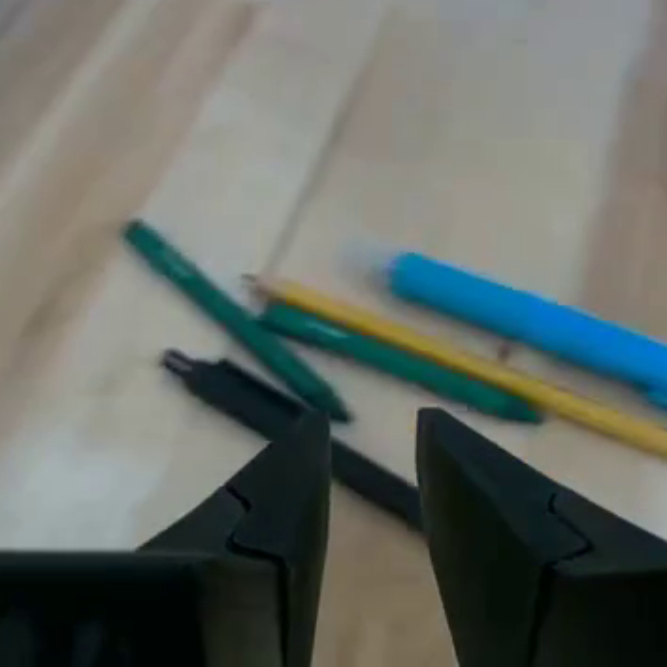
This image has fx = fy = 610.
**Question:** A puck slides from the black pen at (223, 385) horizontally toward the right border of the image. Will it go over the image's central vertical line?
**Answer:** yes

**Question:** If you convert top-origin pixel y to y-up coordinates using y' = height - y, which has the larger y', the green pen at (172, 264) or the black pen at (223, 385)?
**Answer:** the green pen

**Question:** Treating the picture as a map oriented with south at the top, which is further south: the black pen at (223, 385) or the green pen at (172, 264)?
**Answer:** the green pen

